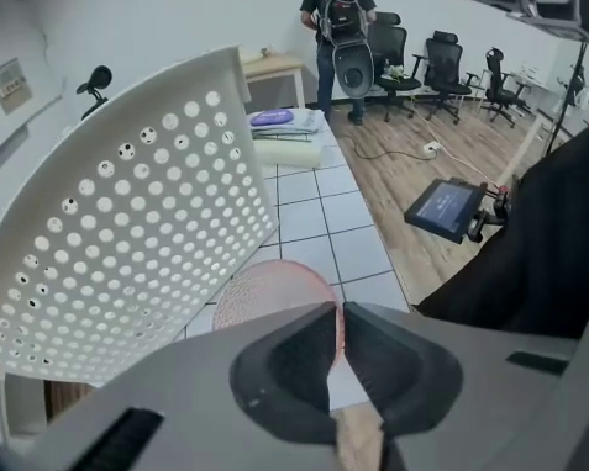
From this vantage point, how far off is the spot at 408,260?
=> The distance between the lens and the spot at 408,260 is 929mm.
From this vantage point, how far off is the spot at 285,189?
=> The distance between the lens and the spot at 285,189 is 309mm.
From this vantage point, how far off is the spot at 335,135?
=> The distance between the lens and the spot at 335,135 is 1643mm.
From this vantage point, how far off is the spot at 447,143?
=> The distance between the lens and the spot at 447,143 is 1316mm.
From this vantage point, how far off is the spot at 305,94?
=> The distance between the lens and the spot at 305,94 is 1947mm.
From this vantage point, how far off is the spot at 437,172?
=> The distance between the lens and the spot at 437,172 is 1176mm.
